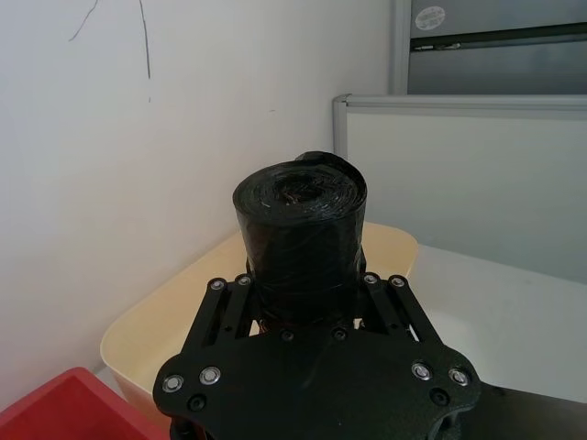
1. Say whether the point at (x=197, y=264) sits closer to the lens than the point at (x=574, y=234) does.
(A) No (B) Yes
(B) Yes
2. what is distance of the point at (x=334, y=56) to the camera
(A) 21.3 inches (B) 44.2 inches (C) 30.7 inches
(C) 30.7 inches
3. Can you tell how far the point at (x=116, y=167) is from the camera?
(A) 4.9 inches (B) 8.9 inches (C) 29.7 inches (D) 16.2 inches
(D) 16.2 inches
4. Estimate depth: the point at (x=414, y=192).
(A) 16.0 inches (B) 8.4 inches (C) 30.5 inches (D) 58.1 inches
(C) 30.5 inches
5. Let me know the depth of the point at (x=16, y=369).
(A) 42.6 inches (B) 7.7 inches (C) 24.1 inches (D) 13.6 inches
(D) 13.6 inches
